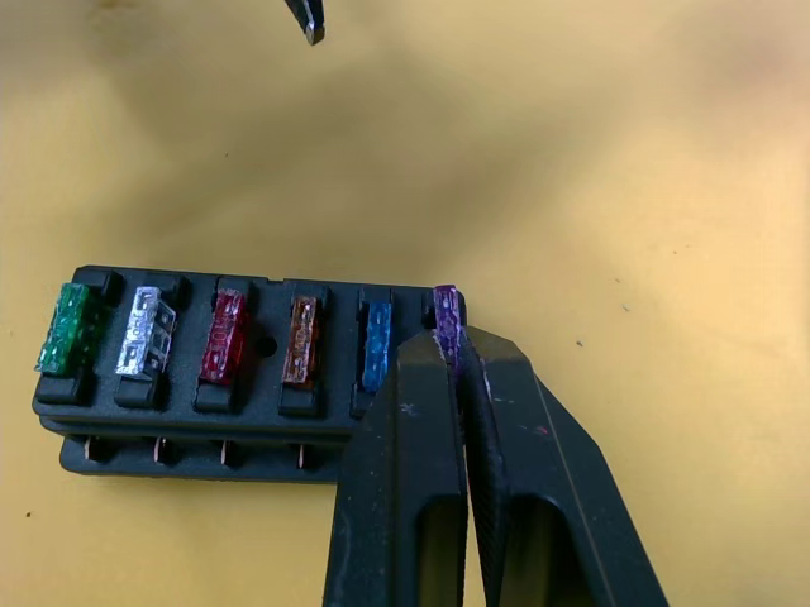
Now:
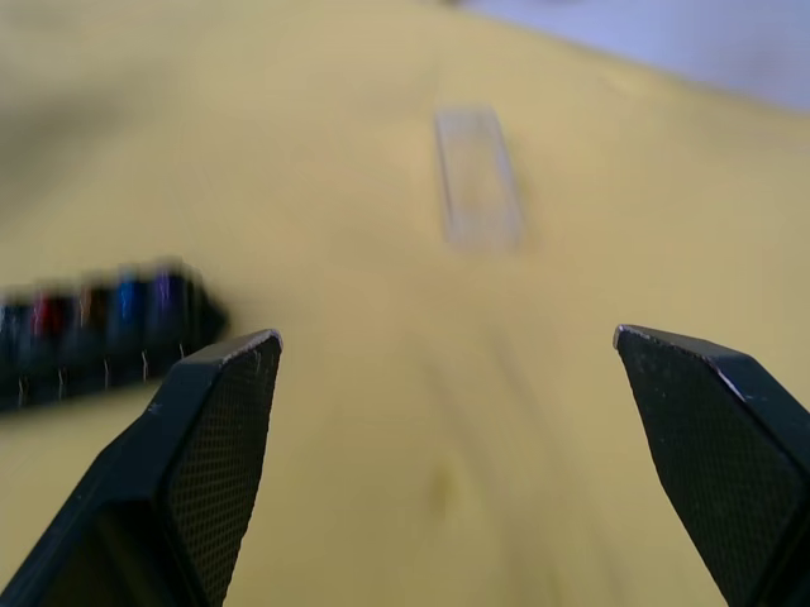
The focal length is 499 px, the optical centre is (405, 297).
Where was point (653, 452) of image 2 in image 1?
on the gripper
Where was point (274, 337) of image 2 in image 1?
on the gripper
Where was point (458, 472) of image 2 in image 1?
out of view
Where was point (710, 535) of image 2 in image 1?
on the gripper
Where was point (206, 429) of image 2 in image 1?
on the gripper
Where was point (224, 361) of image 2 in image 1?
on the gripper
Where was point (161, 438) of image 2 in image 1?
on the gripper
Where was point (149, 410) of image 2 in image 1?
on the gripper
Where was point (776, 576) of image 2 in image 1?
on the gripper
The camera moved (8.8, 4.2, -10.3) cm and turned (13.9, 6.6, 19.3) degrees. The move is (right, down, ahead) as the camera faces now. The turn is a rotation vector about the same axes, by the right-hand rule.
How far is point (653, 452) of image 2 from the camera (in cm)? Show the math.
Match in image 1: it moves with the camera, so can't triangulate
Depth ≈ 9.0 cm
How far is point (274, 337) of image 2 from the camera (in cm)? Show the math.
Match in image 1: it moves with the camera, so can't triangulate
Depth ≈ 10.1 cm
